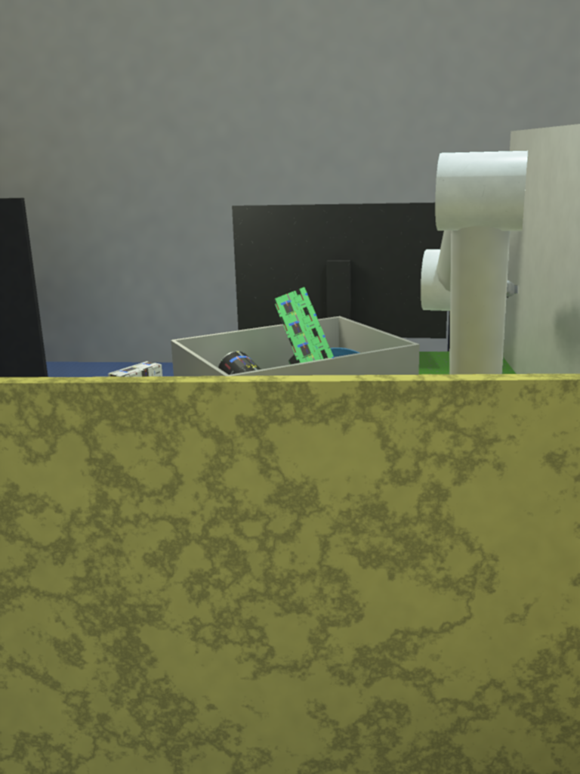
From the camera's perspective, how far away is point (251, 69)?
13.243 feet

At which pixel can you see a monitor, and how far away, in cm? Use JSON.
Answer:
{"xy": [337, 263], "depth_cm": 173.1}

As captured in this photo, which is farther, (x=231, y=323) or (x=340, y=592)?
(x=231, y=323)

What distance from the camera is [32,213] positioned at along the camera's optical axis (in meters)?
4.433

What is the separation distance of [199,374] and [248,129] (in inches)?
122.26

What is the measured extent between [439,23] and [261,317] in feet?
9.166

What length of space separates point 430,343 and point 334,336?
110.62 inches

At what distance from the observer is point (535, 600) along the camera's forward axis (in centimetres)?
79.1

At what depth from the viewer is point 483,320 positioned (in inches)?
40.69

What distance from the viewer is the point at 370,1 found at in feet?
12.673

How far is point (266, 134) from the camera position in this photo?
4.132 metres

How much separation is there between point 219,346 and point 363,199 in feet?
9.375

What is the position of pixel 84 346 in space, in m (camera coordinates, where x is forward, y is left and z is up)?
(4.657, 1.301, 0.255)

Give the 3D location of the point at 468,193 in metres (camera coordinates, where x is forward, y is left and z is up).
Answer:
(0.927, -0.225, 0.244)

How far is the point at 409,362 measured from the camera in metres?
1.418

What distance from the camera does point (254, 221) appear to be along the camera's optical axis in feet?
5.783

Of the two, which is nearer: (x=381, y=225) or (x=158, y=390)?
(x=158, y=390)

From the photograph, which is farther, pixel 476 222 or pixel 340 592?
pixel 476 222
